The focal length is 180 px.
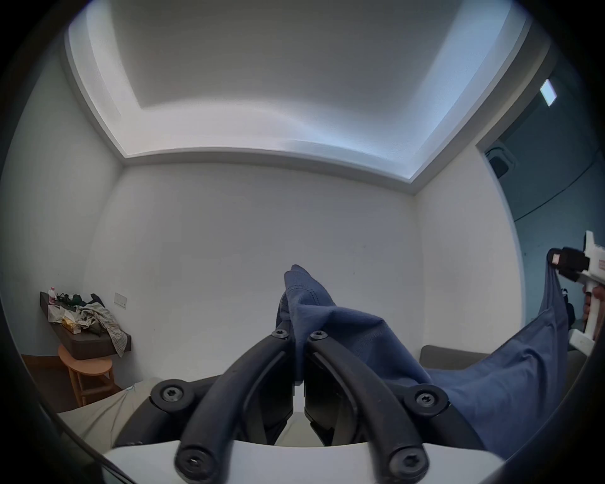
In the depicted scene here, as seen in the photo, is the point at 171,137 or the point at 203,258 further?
the point at 171,137

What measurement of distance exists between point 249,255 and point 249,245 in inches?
2.85

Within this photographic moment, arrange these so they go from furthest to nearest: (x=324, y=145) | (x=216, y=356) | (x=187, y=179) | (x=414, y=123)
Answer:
(x=324, y=145), (x=187, y=179), (x=414, y=123), (x=216, y=356)

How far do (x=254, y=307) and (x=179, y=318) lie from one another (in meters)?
0.57

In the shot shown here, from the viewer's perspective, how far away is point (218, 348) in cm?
96.4

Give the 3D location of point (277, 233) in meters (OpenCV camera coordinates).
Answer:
(-0.177, -0.069, 1.266)

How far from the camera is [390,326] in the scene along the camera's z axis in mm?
1127

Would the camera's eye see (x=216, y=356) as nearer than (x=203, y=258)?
Yes

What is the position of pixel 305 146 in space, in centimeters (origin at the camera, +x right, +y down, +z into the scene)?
(2.6, -87.6, 148.5)

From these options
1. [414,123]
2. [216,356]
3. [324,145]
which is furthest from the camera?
[324,145]

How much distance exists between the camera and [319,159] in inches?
53.58

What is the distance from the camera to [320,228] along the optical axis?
1.32 meters

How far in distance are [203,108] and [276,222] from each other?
1306 mm

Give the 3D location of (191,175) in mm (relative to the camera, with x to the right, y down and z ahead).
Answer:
(-1012, -614, 1356)

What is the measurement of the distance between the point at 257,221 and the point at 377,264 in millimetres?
950

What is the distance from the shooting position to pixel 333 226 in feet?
4.38

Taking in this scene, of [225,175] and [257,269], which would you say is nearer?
[257,269]

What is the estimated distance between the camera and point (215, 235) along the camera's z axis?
120.9cm

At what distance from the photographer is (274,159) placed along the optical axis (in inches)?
54.59

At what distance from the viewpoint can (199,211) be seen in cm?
125.3

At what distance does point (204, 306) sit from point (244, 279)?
350 millimetres

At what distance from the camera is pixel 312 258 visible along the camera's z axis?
1.23m

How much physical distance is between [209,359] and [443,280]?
1.76m
